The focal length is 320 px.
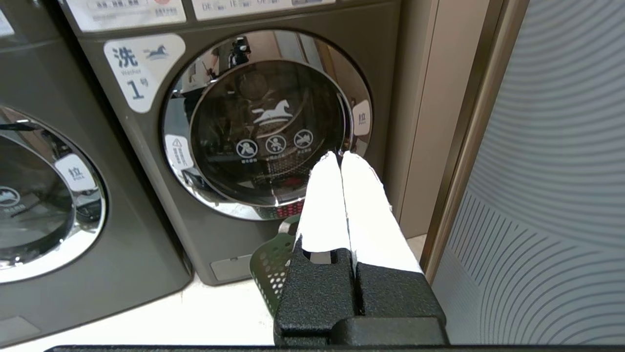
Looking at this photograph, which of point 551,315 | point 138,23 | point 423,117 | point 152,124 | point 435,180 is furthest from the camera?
point 435,180

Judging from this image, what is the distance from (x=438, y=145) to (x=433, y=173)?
0.377 ft

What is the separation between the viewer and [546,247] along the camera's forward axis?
437 millimetres

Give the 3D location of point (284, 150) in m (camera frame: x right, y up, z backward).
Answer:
(-0.077, 0.074, -0.855)

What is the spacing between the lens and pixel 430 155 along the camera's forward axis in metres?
1.00

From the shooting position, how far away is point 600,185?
1.136 ft

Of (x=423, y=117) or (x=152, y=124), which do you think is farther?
(x=423, y=117)

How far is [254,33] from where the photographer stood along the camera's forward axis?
0.65 m

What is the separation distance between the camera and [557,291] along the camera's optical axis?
0.44 m

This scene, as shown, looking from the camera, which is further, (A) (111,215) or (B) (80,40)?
(A) (111,215)

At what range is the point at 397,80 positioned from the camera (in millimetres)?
875

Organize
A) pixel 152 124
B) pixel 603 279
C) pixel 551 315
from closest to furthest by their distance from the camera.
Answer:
pixel 603 279, pixel 551 315, pixel 152 124

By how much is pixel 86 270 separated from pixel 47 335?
1.120 ft

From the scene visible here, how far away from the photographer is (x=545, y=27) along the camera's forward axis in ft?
1.13

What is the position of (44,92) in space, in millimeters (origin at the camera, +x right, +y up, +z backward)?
(-540, 172, -628)

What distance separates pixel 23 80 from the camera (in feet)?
1.98

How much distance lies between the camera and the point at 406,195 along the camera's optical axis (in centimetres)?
109.3

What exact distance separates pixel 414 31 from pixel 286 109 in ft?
1.20

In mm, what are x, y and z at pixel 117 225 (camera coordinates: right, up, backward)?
(-543, -130, -871)

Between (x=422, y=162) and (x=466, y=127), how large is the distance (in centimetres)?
57.4

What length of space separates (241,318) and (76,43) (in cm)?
88.6

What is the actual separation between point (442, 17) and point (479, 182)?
0.42 meters

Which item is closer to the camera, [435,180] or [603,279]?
[603,279]
